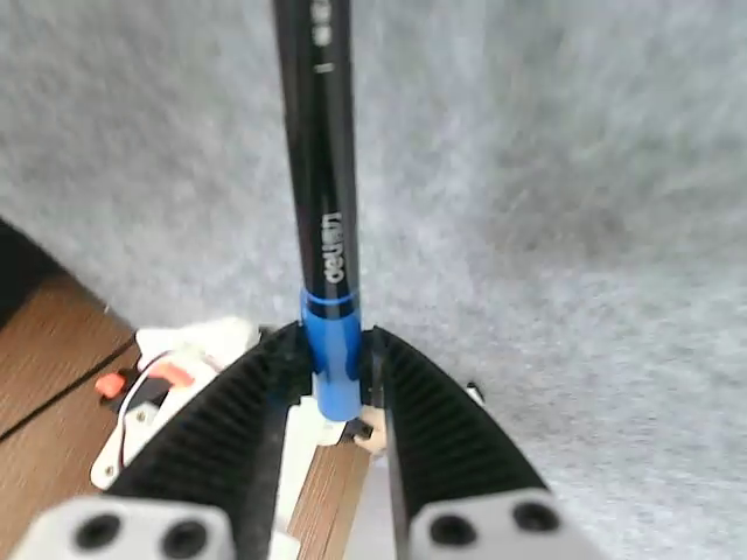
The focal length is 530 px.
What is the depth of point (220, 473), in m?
0.087
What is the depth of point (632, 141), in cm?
10.8
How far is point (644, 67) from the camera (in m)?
0.096
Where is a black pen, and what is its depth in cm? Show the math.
Position in the image: (316, 175)
Opposite edges: (296, 211), (357, 209)
Apparent size = sqrt((357 - 296)**2 + (211 - 209)**2) = 61 px
Real size ~ 1.2 cm
Distance from the camera = focal length * real size / apparent size = 530 * 1.2 / 61 = 10.4 cm
